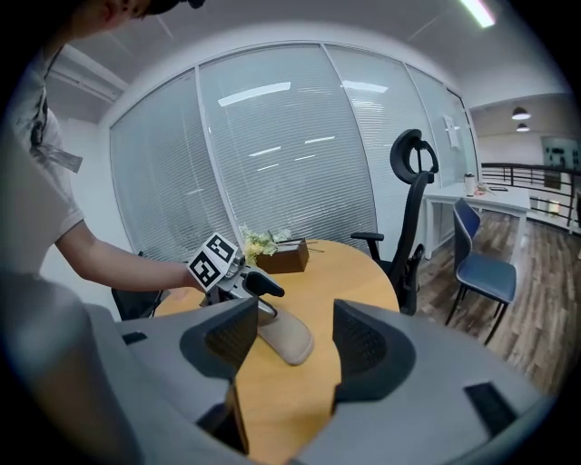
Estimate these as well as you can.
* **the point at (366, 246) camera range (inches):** 43
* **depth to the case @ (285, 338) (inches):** 8
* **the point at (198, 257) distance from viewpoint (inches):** 8
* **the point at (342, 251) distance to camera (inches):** 23
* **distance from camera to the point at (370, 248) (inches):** 36
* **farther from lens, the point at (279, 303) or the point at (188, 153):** point at (188, 153)
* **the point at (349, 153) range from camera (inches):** 35
